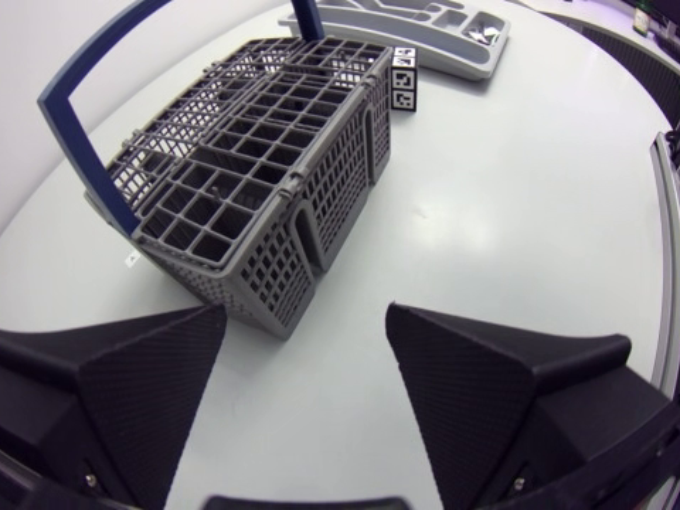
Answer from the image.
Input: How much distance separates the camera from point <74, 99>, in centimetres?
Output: The depth is 38.9 centimetres.
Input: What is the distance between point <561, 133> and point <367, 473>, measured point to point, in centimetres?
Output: 41.6 centimetres
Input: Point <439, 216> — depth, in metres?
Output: That's 0.274 metres.
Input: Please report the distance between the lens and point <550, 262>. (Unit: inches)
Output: Depth: 9.4 inches.
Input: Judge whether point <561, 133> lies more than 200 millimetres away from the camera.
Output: yes
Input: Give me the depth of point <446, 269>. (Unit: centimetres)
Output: It's 24.8 centimetres away.
